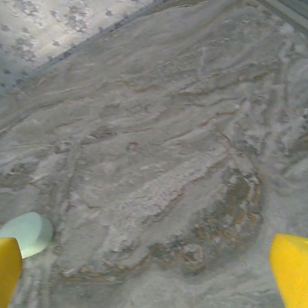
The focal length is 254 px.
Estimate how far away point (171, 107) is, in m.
0.307
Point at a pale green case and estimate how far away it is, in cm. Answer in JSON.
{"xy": [26, 233], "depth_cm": 25.5}
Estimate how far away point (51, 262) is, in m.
0.257
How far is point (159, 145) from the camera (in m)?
0.284
